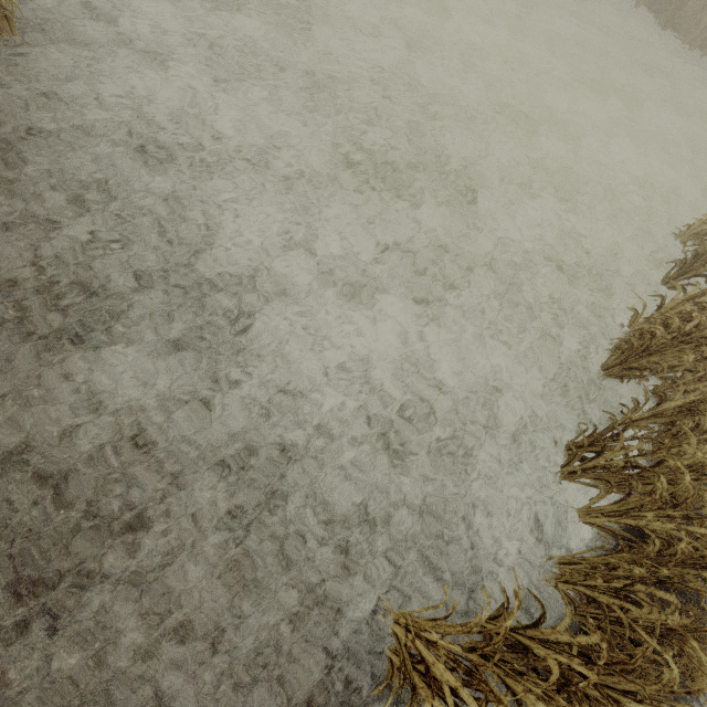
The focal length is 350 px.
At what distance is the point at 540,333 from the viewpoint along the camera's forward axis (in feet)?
19.9

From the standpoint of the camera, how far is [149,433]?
3.55 metres

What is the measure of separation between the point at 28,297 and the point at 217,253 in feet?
6.58

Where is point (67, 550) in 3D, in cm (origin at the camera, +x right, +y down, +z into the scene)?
(-242, 167, 299)

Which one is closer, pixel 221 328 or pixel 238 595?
pixel 238 595

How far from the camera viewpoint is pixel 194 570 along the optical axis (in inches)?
127

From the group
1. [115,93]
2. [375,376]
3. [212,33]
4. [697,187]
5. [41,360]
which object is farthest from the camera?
[697,187]

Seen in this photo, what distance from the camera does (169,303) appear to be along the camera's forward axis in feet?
13.7

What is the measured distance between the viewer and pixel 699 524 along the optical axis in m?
4.34

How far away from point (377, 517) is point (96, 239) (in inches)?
181

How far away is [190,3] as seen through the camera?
662 cm

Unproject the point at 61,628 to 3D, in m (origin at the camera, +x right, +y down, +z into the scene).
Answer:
(-2.31, 2.17, 2.79)

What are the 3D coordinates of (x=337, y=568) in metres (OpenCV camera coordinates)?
(-0.16, 2.18, 3.59)

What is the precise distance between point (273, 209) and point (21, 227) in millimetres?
2938

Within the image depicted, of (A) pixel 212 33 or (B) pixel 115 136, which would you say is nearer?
(B) pixel 115 136

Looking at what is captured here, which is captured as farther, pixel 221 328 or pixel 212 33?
pixel 212 33

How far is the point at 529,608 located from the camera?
4.03 m

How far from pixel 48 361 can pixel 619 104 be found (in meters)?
17.4

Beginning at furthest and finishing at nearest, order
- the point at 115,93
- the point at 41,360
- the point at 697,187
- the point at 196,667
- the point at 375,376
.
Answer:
the point at 697,187 → the point at 115,93 → the point at 375,376 → the point at 41,360 → the point at 196,667

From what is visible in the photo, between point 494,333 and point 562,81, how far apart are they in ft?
37.1

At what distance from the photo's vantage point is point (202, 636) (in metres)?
3.04

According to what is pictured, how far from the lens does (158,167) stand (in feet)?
16.0

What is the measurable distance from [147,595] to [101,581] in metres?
0.40
